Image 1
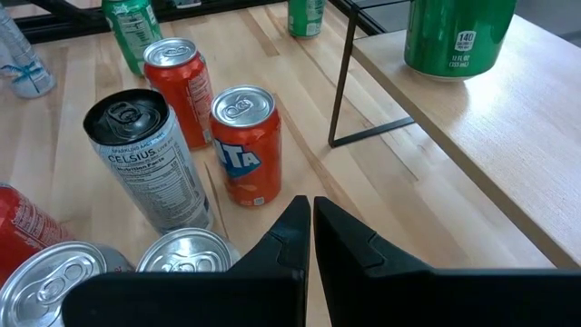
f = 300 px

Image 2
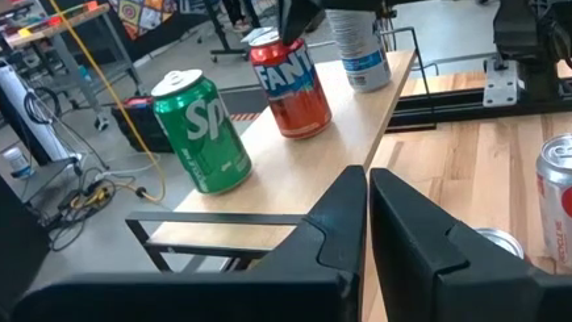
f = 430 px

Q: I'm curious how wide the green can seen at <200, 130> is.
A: Approximately 6.2 cm.
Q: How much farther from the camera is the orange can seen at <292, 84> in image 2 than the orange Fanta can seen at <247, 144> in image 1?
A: 22.9 cm.
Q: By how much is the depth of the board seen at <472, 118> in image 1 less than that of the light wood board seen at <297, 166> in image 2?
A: 24.0 cm.
